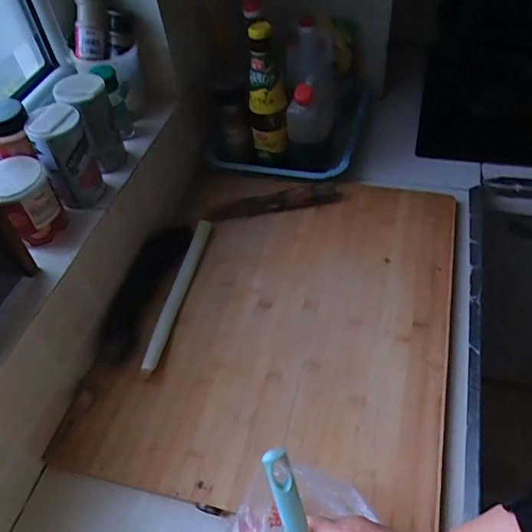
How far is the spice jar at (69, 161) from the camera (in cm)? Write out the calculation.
Edge pixels: (47, 105), (84, 208)
Physical span: about 14.2 cm
Span in the image = sqrt((84 - 47)^2 + (208 - 105)^2) = 109 px
Focal length: about 500 px
Distance from the camera = focal length * physical span / span in the image = 500 * 14.2 / 109 = 65.1 cm
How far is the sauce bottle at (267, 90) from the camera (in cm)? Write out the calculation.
Edge pixels: (267, 20), (268, 162)
Physical span: about 23.9 cm
Span in the image = sqrt((268 - 267)^2 + (162 - 20)^2) = 142 px
Distance from the camera = focal length * physical span / span in the image = 500 * 23.9 / 142 = 84.2 cm
